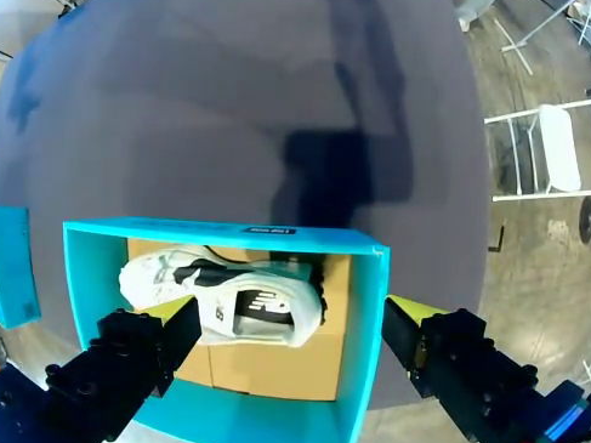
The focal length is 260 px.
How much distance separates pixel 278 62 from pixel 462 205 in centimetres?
36.1

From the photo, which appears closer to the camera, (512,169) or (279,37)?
(279,37)

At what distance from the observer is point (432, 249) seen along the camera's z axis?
1.123 ft

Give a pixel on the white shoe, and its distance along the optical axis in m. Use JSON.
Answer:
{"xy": [225, 301], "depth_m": 0.255}

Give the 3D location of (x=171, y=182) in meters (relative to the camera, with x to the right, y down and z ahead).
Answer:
(-0.188, -0.057, 0.356)

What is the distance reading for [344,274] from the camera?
13.73 inches

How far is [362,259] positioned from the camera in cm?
28.4

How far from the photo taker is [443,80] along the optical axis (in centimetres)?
32.5

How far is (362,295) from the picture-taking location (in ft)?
0.900

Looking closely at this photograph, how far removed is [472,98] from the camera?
324 millimetres

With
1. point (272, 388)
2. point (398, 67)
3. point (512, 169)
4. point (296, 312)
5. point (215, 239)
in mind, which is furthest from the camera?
point (512, 169)

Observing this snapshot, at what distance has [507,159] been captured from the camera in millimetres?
1046

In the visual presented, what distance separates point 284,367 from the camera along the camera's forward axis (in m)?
0.358

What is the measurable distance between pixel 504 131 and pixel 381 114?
1.321 meters

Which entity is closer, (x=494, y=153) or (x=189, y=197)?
(x=189, y=197)

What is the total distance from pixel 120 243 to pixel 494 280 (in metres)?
1.612

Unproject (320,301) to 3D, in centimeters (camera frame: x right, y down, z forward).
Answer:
(3.1, 9.8, 30.4)

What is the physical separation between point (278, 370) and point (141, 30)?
0.686m
